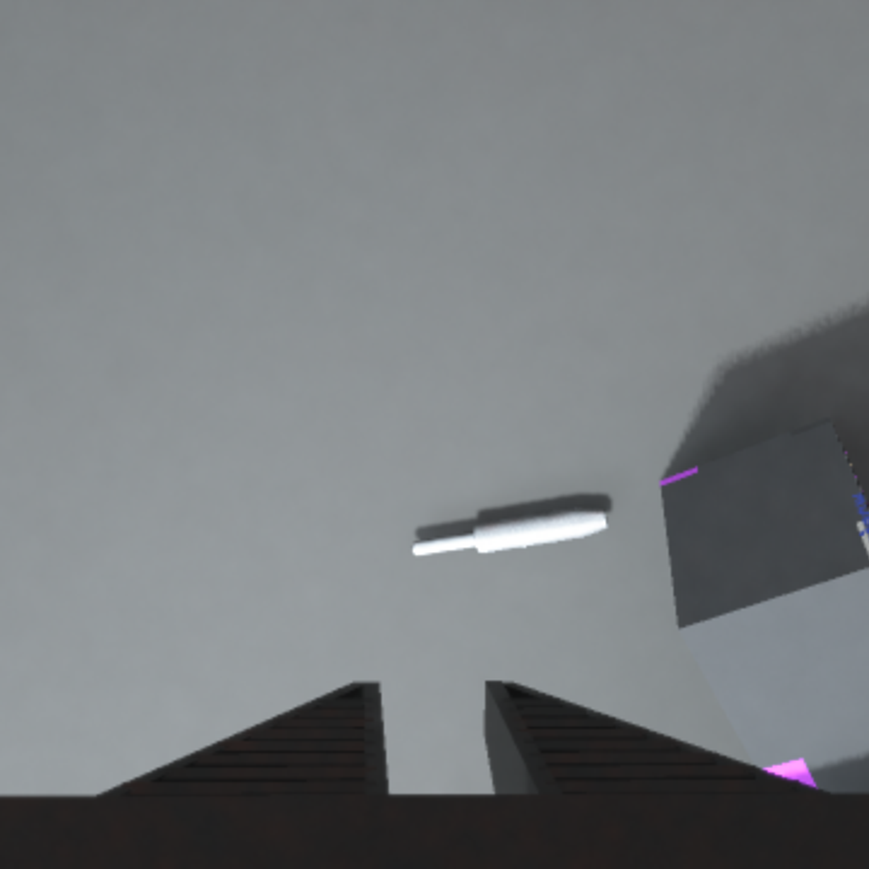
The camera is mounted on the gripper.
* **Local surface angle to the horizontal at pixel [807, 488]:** 90°
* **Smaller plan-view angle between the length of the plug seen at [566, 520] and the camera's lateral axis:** 16°
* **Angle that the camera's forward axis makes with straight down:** 30°
